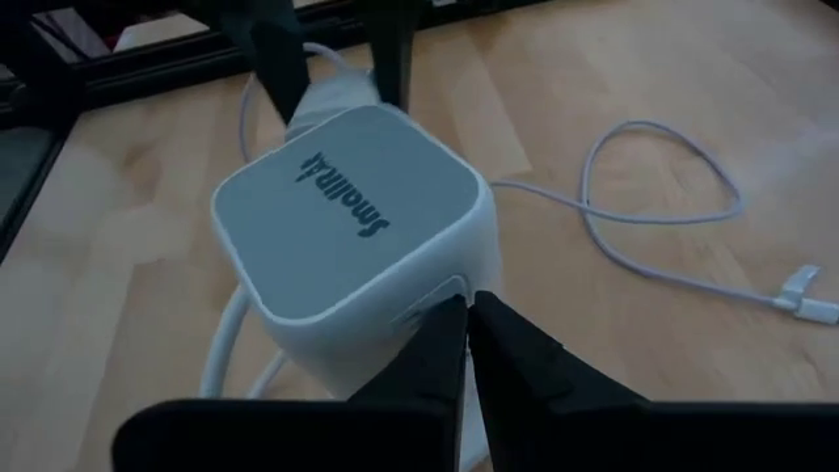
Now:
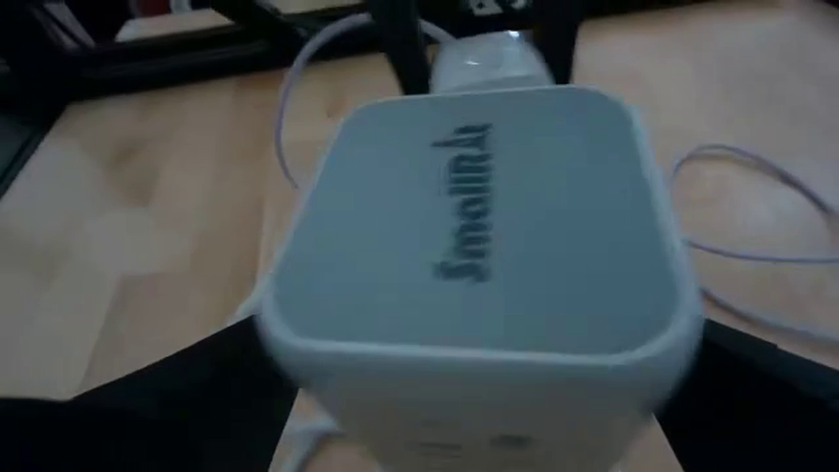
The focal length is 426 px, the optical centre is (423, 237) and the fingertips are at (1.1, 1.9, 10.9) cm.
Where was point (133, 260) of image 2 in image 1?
[143, 250]
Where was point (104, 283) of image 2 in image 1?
[120, 272]
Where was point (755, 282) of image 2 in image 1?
[653, 244]
